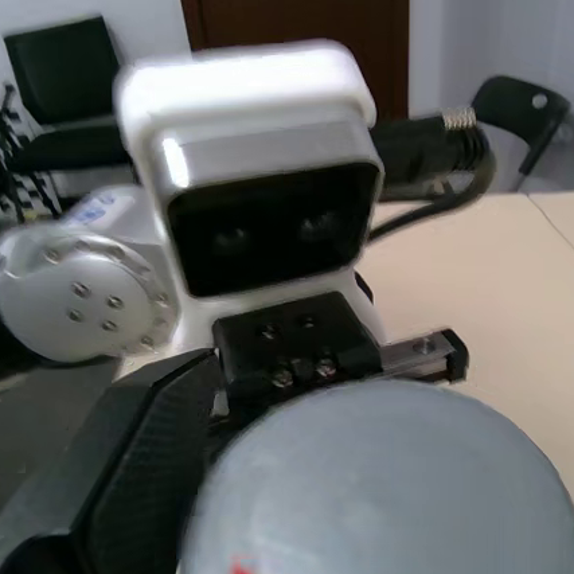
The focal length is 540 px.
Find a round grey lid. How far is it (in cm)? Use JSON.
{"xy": [391, 507], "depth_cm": 6.7}
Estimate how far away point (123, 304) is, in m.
0.20
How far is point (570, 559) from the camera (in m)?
0.07
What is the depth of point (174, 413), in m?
0.07
